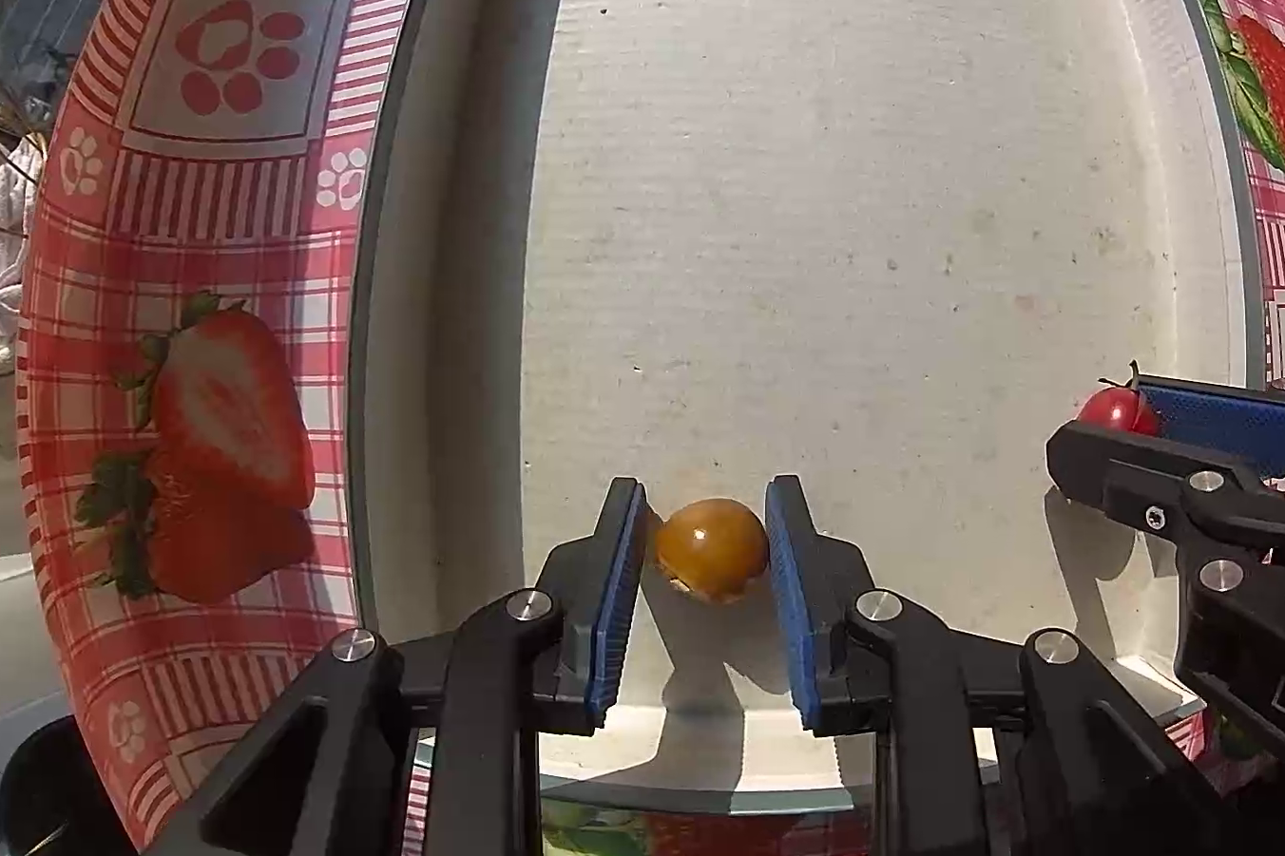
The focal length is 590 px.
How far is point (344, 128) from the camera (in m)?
0.135
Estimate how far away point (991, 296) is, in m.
0.129
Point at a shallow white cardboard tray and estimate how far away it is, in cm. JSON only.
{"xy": [473, 94], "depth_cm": 13.1}
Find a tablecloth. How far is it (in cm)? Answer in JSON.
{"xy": [226, 151], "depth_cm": 12.3}
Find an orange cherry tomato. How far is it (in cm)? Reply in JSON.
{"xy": [713, 547], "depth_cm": 11.0}
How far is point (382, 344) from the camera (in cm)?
10.4
